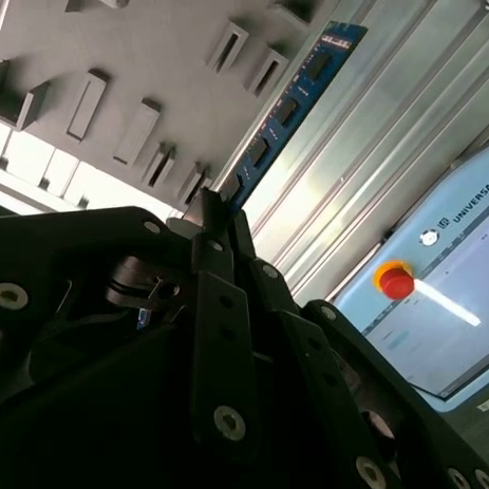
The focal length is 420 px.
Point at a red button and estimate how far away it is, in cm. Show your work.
Pixel: (396, 284)
Edges: (385, 272), (408, 295)
Apparent span = sqrt((408 - 385)**2 + (295 - 272)**2) = 33 px
Physical span ~ 3.0 cm
Distance from the camera = focal length * physical span / apparent span = 420 * 3.0 / 33 = 38.2 cm
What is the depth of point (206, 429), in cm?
6.4
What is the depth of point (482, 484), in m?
0.085
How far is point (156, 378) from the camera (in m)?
0.076
